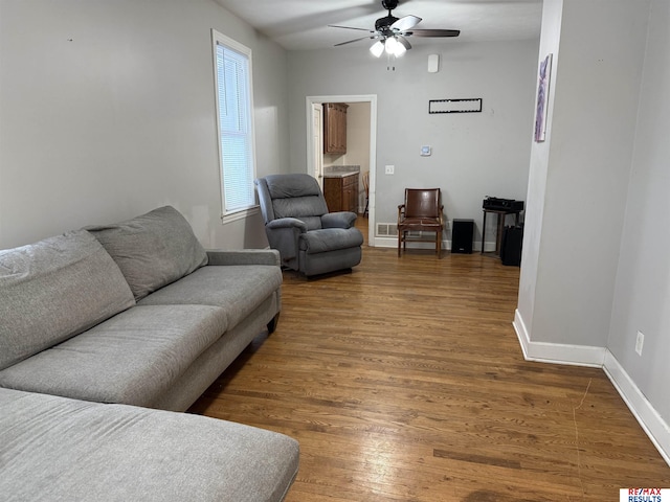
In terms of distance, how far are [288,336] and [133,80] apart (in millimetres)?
2059

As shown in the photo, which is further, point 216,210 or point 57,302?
point 216,210

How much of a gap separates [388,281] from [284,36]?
3.12 meters

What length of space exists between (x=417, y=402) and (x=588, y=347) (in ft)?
4.00

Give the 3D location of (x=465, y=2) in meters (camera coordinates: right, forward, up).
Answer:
(1.18, 3.93, 2.26)

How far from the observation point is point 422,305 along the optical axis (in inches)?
147

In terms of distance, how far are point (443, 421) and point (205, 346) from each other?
1.21m

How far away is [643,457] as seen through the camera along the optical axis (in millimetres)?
1859

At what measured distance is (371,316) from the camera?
350 centimetres

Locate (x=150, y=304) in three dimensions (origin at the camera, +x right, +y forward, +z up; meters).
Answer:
(-0.98, 2.29, -0.28)

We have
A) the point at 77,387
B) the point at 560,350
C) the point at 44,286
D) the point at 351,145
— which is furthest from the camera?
the point at 351,145

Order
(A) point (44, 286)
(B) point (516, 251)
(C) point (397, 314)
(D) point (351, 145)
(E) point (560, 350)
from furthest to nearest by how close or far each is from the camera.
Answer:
(D) point (351, 145) → (B) point (516, 251) → (C) point (397, 314) → (E) point (560, 350) → (A) point (44, 286)

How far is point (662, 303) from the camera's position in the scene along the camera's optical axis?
1989 mm

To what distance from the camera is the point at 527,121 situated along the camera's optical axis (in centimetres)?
541

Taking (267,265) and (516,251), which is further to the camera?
(516,251)

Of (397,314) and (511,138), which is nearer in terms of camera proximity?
(397,314)

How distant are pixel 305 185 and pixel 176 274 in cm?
262

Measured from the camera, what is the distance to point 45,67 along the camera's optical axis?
2.26 metres

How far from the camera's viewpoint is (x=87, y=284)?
77.6 inches

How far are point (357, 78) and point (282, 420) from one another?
4.78 metres

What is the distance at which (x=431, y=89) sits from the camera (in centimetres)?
556

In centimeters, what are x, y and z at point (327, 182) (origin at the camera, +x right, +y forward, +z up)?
(-14, 756, 120)

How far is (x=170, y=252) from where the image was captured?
2.67 metres
